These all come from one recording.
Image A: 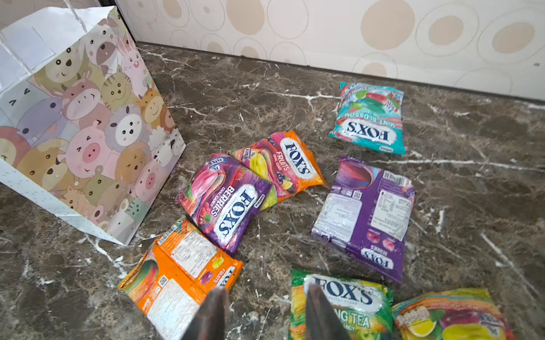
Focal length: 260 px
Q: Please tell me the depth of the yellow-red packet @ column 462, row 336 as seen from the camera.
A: About 302 mm.
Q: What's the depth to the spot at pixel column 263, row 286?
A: About 383 mm.
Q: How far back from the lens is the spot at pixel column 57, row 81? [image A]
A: About 265 mm.
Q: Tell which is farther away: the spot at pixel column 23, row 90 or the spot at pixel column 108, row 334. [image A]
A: The spot at pixel column 108, row 334.
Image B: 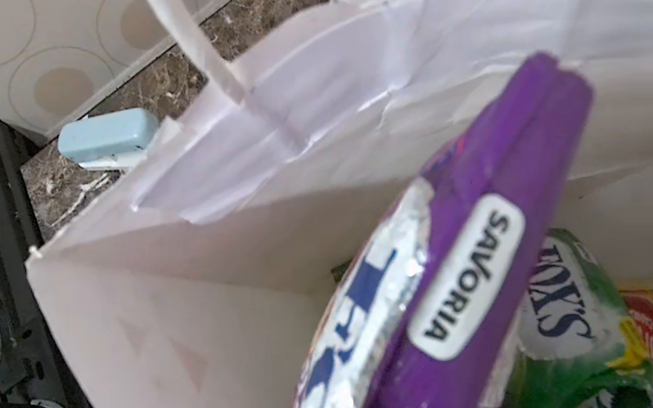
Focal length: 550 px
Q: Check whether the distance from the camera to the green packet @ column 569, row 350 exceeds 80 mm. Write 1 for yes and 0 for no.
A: 1
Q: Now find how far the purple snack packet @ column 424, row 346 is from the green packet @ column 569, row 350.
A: About 136 mm.
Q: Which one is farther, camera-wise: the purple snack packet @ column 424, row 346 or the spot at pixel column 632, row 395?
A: The spot at pixel column 632, row 395.
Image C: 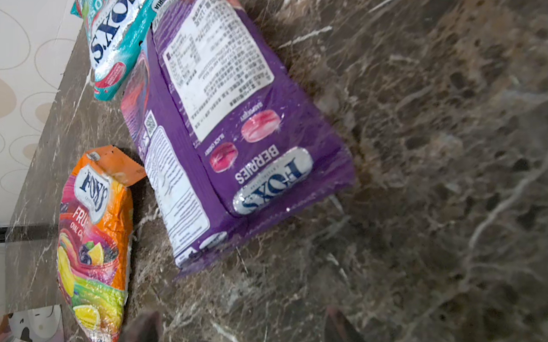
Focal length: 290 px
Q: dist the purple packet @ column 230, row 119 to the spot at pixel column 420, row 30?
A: About 81 mm.
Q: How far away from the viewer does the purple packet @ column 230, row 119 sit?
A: About 133 mm.
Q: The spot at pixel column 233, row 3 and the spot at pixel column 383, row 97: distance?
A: About 84 mm.
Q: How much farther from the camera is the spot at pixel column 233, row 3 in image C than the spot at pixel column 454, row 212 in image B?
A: 58 mm.
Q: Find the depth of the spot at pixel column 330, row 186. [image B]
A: About 172 mm.
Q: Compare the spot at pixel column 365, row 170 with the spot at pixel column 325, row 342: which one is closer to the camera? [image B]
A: The spot at pixel column 325, row 342.
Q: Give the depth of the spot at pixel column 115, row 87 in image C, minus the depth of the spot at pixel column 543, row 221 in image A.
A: -151 mm.
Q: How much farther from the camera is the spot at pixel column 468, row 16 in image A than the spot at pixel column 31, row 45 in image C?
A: 77 mm.
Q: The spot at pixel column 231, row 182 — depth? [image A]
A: About 415 mm.
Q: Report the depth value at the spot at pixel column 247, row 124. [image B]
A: About 125 mm.
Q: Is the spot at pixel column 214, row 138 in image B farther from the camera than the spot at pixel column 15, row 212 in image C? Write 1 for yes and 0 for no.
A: 0
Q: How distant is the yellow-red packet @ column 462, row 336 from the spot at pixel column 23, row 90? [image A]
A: About 520 mm.
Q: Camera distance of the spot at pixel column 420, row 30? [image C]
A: About 113 mm.
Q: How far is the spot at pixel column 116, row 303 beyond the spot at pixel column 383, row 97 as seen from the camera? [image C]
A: About 103 mm.
